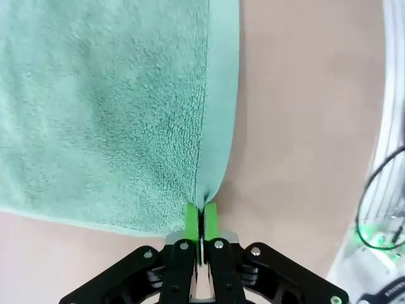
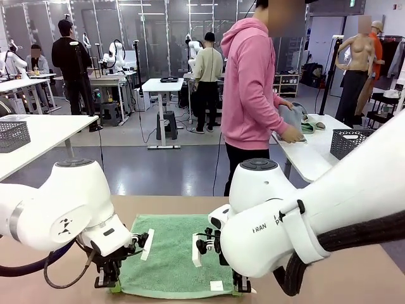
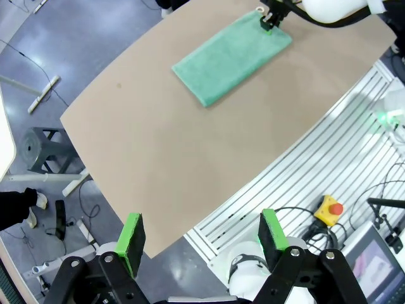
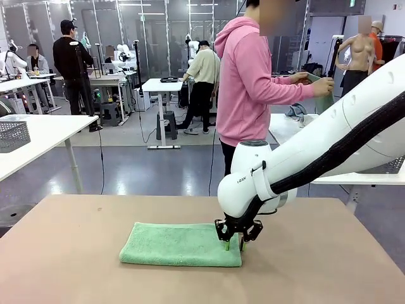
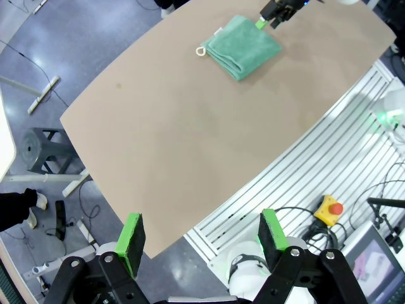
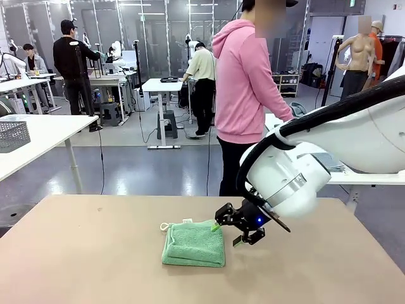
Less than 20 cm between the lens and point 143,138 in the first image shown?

Yes

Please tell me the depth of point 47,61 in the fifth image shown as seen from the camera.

189.2 cm

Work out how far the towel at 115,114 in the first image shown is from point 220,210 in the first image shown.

10.3 cm

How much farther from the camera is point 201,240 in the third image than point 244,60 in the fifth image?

11.4 cm

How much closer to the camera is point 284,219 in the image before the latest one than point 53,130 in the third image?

85.4 cm

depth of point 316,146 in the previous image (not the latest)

71.9 cm

